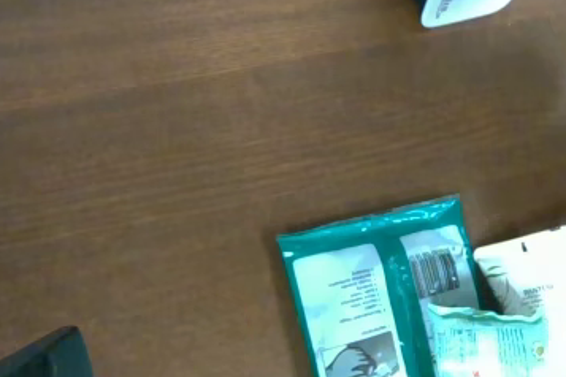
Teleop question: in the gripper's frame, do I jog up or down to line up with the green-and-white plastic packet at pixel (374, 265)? down
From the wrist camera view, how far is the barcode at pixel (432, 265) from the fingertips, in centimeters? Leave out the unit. 29
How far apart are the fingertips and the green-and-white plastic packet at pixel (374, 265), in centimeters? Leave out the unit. 27
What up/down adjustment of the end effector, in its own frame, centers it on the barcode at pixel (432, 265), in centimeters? down 15
